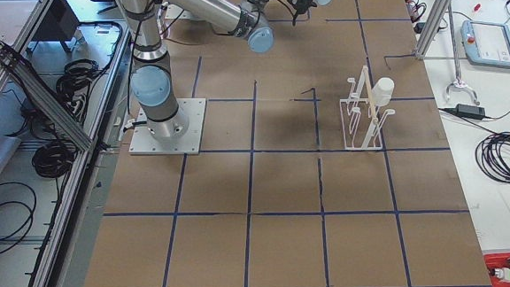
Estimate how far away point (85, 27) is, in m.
2.516
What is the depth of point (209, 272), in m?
0.975
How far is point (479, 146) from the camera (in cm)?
126.4
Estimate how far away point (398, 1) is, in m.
1.611
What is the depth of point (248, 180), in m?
1.122
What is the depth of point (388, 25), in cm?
151.3
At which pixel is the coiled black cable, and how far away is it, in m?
(505, 156), 1.238 m
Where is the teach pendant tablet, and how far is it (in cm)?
(491, 44), 152.4 cm
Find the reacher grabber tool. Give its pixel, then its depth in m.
(459, 84), 1.412 m
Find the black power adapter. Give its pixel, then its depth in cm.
(474, 112), 133.9 cm
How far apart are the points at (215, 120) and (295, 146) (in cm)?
32.9
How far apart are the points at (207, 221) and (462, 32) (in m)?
1.462
